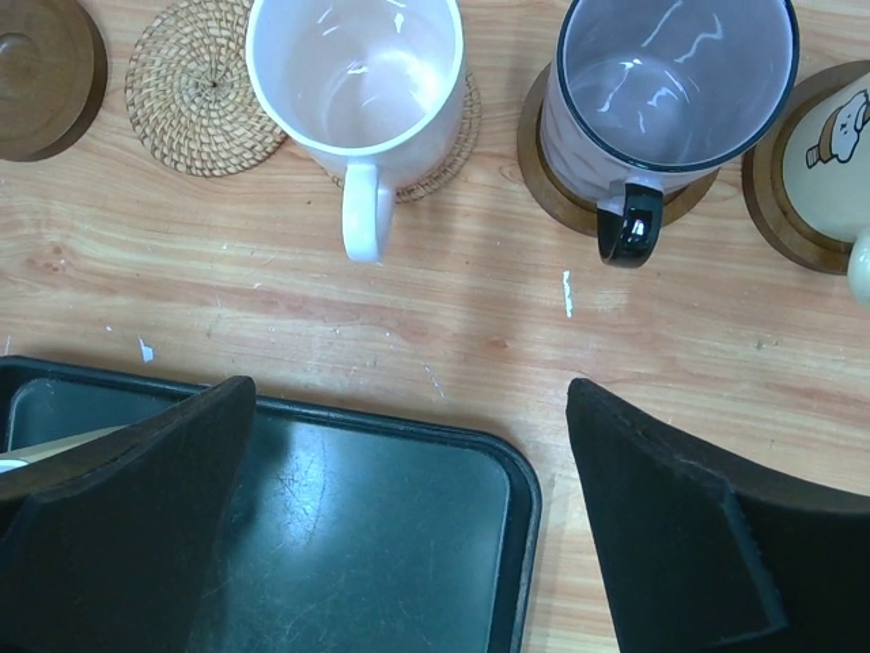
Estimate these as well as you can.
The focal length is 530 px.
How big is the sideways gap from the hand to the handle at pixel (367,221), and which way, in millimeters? 20 mm left, roughly.
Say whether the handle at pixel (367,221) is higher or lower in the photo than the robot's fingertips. The handle at pixel (367,221) is higher in the photo.
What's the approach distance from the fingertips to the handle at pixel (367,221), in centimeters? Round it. 9 cm or so.
